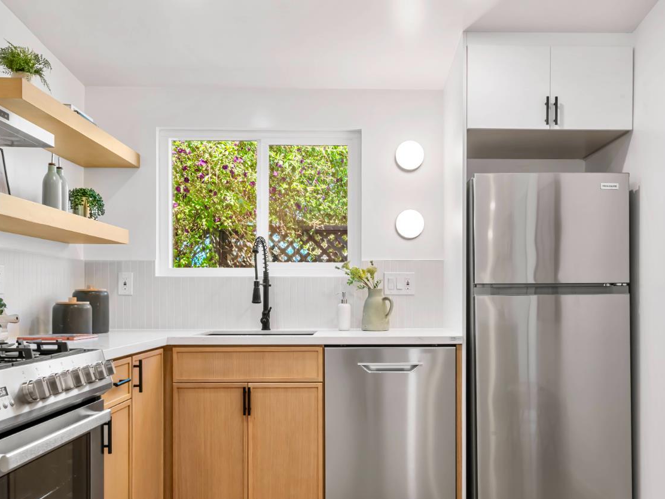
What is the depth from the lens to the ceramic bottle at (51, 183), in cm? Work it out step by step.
Opposite edges: (51, 162), (51, 207)
Real size across the line of sight: about 20.6 cm
Apparent size = 207 - 162 = 45 px
Focal length: about 620 px
Distance from the camera = focal length * real size / apparent size = 620 * 20.6 / 45 = 283.8 cm
